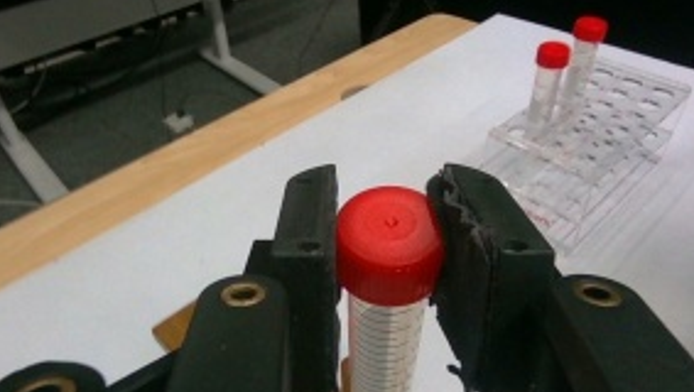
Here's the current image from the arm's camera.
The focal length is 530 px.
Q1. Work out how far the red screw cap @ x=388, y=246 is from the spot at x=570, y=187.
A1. I'd say 31.6 cm.

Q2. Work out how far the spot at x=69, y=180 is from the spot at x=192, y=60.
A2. I'd say 73.5 cm.

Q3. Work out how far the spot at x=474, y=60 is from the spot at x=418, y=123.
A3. I'd say 15.1 cm.

